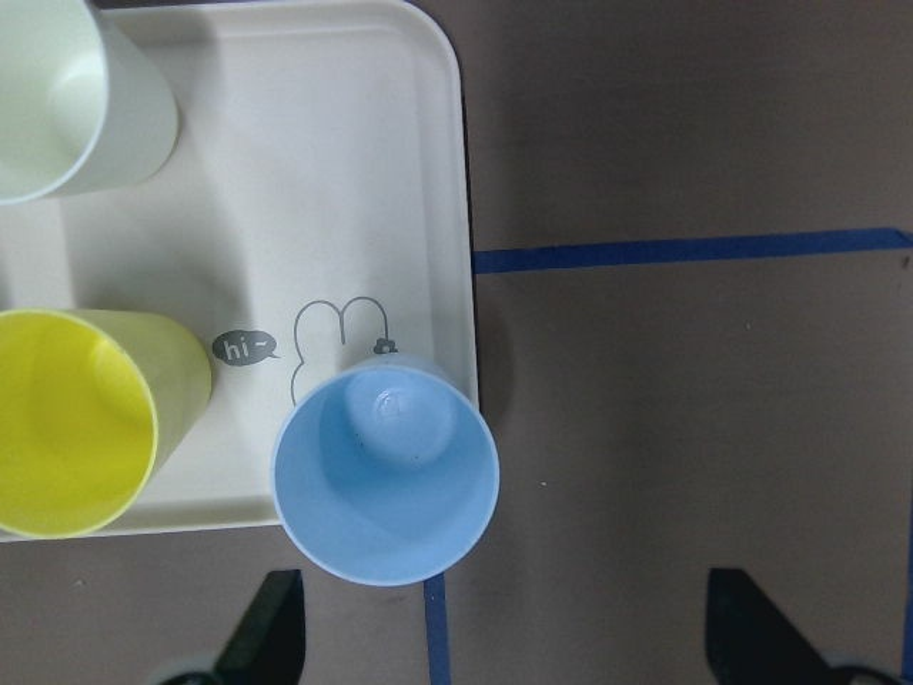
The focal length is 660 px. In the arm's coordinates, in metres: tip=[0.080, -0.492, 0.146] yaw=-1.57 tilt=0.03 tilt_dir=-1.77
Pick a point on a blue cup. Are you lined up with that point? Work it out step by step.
Blue cup: at (385, 460)
Where the gripper would land: (491, 491)
Offset right in the image ≈ -0.043 m
Offset up in the image ≈ -0.012 m (measured parallel to the ground, though from here the point appears above the landing spot)
Image right, in the arm's axes = (cos(yaw), sin(yaw)) = (cos(-1.57), sin(-1.57)) = (0.001, -1.000)
Image up, in the arm's axes = (-sin(yaw), cos(yaw)) = (1.000, 0.001)
Move = offset right × image right + offset up × image up = -0.043 × (0.001, -1.000) + (-0.012) × (1.000, 0.001) = (-0.012, 0.043) m
Target = tip + move = (0.080, -0.492) + (-0.012, 0.043) = (0.068, -0.449) m
Distance to move = √((-0.012)² + 0.043²) = 0.045 m
Lined up (within 0.02 m)? 0.045 ≥ 0.02, so no
